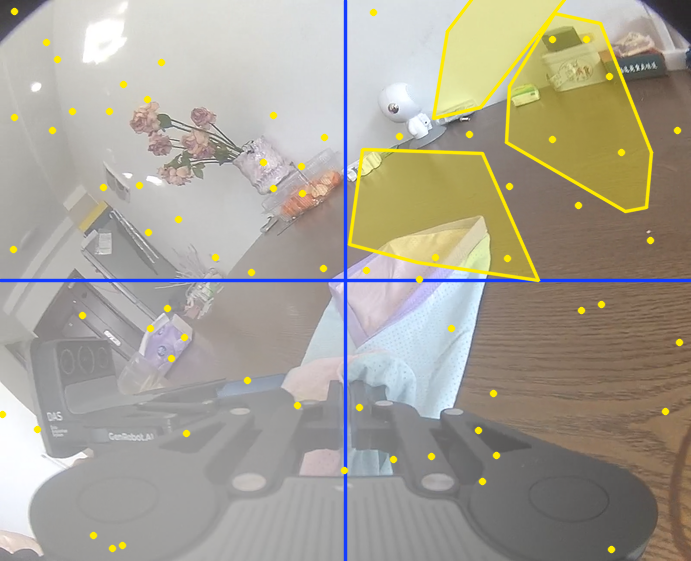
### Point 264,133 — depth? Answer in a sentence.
I'd estimate 86.2 cm.

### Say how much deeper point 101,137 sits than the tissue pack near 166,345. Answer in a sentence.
Point 101,137 is farther by 76.1 cm.

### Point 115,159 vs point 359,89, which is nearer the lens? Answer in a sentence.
That would be point 359,89.

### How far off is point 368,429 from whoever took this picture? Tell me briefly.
Roughly 9.2 cm.

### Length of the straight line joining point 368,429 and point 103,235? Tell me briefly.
About 362.2 cm apart.

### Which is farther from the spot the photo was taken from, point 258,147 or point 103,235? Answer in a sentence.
That would be point 103,235.

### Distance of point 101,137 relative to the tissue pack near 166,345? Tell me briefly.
Close to 189.2 cm.

